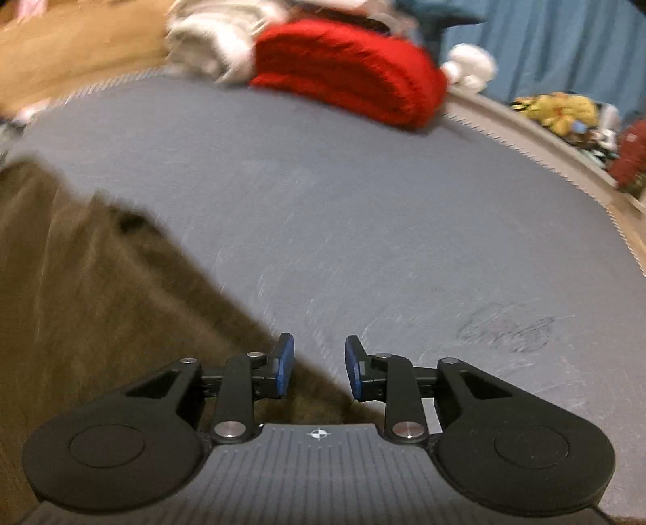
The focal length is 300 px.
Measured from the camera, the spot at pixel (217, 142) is 521 millimeters away.
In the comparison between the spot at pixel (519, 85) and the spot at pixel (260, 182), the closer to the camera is the spot at pixel (260, 182).
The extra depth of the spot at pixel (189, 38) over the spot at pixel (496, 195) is 291 millimeters.
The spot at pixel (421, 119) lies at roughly 753 millimeters from the camera.
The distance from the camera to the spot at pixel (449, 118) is 1080 millimeters.
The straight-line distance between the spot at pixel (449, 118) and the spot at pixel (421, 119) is 465 millimeters.
